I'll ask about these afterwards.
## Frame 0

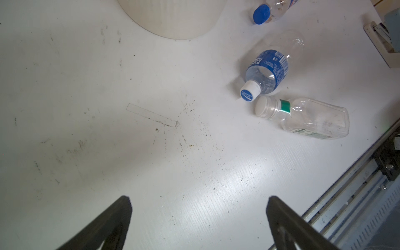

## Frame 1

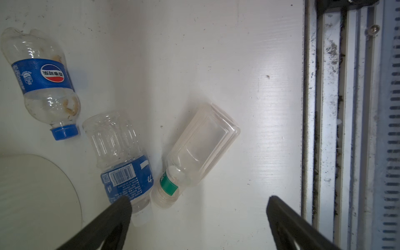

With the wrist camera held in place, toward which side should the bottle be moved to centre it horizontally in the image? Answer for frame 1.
Right
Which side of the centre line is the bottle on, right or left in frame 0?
Right
